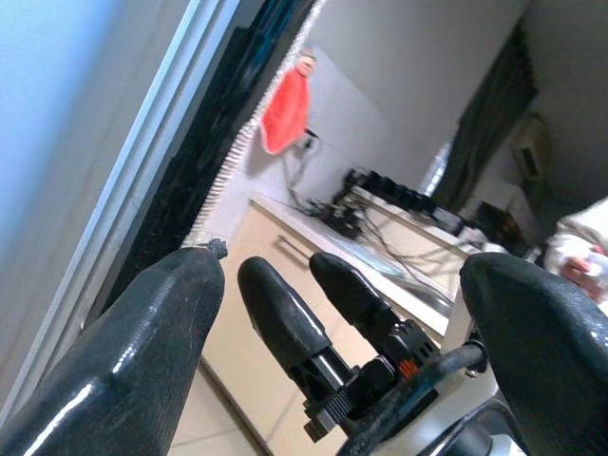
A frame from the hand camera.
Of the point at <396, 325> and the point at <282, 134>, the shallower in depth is the point at <396, 325>.
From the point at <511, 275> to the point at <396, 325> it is 11cm.
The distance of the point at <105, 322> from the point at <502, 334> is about 8cm.
